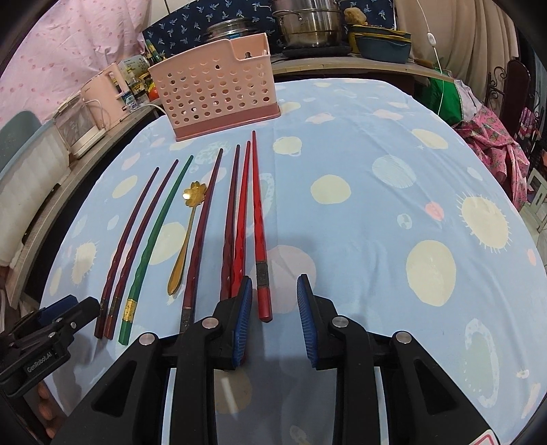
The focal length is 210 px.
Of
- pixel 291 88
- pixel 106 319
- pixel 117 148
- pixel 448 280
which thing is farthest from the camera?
pixel 117 148

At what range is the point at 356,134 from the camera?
225 mm

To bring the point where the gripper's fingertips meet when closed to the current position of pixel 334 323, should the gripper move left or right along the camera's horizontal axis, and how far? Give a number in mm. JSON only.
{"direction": "right", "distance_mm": 22}

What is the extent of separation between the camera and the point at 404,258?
0.125m

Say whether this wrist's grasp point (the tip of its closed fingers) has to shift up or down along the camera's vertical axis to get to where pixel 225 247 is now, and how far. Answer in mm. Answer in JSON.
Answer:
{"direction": "up", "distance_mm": 23}

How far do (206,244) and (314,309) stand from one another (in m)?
0.109

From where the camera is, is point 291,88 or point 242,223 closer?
point 242,223

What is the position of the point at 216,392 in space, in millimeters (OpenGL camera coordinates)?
(-35, -96, -96)

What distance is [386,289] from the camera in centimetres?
11.6

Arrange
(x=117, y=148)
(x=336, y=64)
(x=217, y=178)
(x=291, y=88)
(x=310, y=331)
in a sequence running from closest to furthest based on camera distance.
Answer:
(x=310, y=331), (x=217, y=178), (x=291, y=88), (x=117, y=148), (x=336, y=64)

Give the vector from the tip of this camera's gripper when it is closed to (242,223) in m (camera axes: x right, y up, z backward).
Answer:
(-0.027, 0.042, -0.040)

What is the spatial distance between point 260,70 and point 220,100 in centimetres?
7.5

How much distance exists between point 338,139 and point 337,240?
139 mm

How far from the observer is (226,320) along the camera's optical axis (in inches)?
3.24

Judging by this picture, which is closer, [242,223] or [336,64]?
[242,223]

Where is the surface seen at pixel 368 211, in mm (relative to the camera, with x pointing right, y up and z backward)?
(73, 15, -155)

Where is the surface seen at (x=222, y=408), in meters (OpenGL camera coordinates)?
(-0.031, -0.104, -0.089)

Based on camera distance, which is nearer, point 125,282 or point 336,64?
point 125,282

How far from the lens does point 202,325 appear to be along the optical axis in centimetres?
7.5

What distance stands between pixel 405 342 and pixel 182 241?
0.176m

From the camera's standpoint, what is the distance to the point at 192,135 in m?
0.309

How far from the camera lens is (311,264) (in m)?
0.138

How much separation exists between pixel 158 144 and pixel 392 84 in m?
0.788

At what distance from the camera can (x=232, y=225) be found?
17.2 centimetres

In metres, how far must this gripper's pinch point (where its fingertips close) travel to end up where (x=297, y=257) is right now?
0.027

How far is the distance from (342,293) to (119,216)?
0.271m

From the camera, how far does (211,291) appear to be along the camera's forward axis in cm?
13.9
